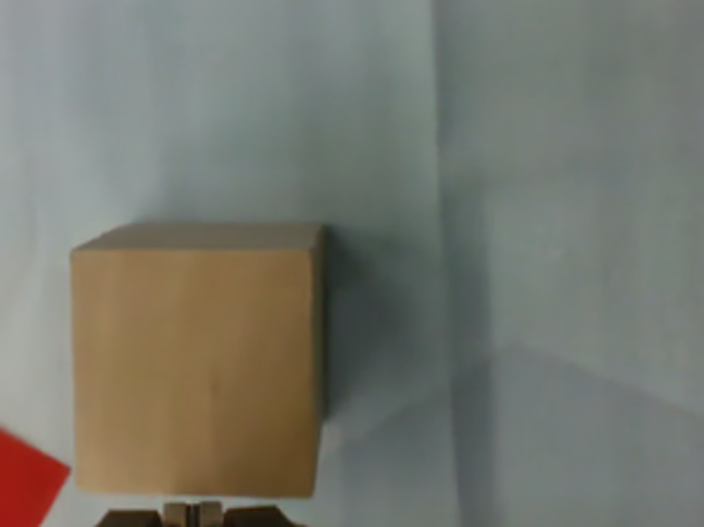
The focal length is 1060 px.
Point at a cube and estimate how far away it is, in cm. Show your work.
Position in the image: (196, 290)
Opposite edges: (74, 359), (321, 359)
Apparent size = 321 - 74 = 247 px
Physical size ≈ 5.9 cm
Distance = focal length · physical size / apparent size = 1060 · 5.9 / 247 = 25.3 cm
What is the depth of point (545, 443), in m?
0.304
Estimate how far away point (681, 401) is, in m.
0.298
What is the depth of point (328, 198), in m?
0.302
